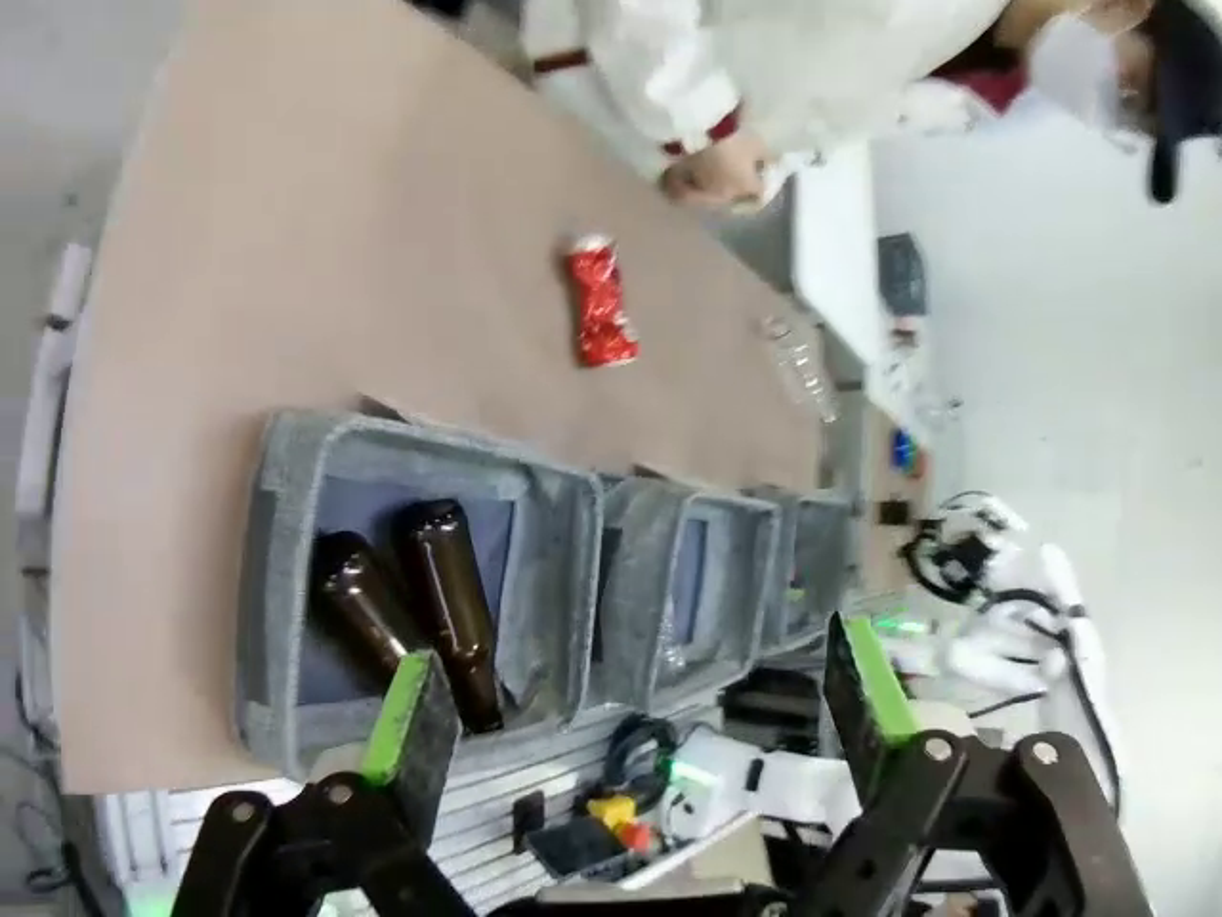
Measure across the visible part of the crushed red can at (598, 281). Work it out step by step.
Physical size: about 12.2 cm
Edges: (592, 236), (611, 363)
Size in the image = sqrt((611 - 592)^2 + (363 - 236)^2) = 128 px
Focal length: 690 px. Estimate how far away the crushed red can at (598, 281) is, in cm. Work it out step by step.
Depth = focal length * physical size / size in the image = 690 * 12.2 / 128 = 65.8 cm
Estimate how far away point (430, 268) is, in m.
0.515
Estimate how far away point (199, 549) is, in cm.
36.7
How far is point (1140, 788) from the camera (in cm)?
262.3
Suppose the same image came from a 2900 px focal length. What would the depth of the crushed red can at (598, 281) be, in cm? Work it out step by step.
Depth = focal length * physical size / size in the image = 2900 * 12.2 / 128 = 276.4 cm
